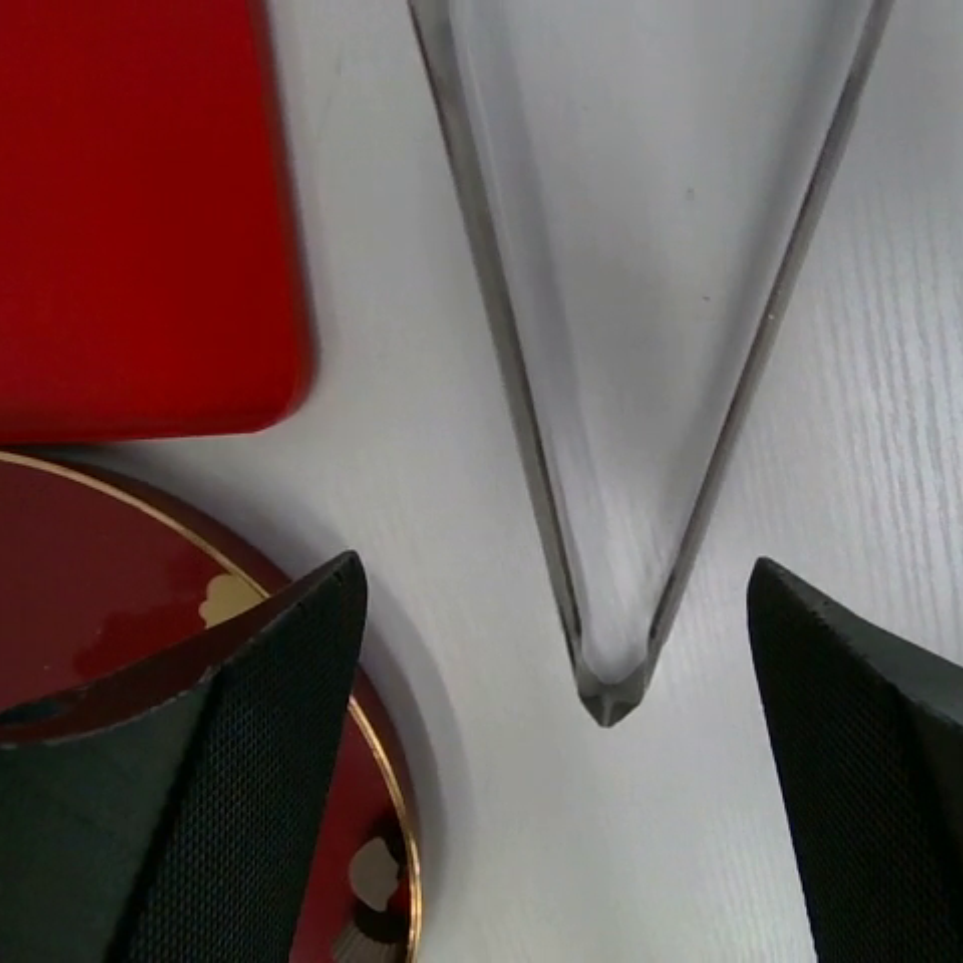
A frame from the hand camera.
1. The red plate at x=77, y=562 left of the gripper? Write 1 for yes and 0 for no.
1
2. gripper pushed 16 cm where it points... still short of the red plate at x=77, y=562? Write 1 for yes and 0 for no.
0
